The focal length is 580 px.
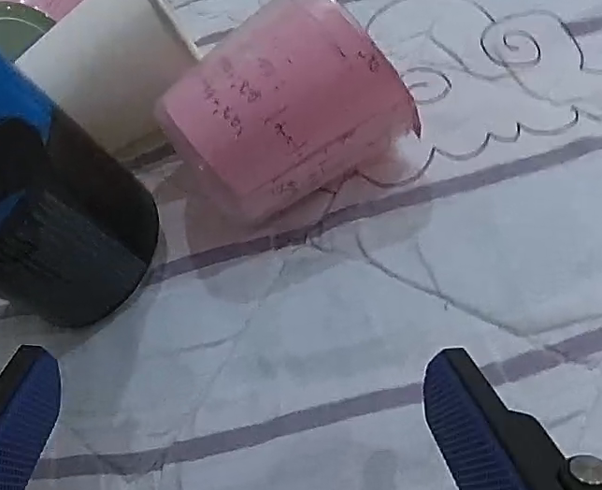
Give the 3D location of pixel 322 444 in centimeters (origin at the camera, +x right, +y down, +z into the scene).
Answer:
(0.7, 5.6, 15.5)

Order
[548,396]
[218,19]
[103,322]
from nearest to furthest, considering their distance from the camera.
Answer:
1. [548,396]
2. [103,322]
3. [218,19]

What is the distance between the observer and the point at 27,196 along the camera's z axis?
14.1 centimetres

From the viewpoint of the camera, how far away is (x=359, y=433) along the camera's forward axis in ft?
0.51

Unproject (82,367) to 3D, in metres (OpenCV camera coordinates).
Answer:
(-0.074, 0.043, 0.185)

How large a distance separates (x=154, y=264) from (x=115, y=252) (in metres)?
0.03

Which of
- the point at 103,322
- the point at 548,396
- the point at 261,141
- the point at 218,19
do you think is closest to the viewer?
the point at 548,396

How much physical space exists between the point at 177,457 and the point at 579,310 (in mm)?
127

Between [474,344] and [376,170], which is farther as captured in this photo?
[376,170]

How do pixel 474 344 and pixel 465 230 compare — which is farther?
pixel 465 230

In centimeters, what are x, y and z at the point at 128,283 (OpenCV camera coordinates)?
(-5.8, 1.3, 18.7)

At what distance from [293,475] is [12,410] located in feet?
0.28

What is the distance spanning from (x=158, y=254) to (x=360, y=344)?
0.270ft

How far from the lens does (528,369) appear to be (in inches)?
6.03

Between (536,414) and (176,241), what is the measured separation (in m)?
0.14

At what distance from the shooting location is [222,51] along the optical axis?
0.17m

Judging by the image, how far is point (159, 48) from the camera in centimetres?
19.7

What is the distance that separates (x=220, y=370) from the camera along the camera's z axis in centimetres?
17.5

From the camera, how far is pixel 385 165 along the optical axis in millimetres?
204

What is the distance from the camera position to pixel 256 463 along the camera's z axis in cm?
15.6

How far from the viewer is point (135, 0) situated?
0.630 feet

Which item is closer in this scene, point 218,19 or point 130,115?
point 130,115

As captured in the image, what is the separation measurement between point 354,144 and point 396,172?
30mm
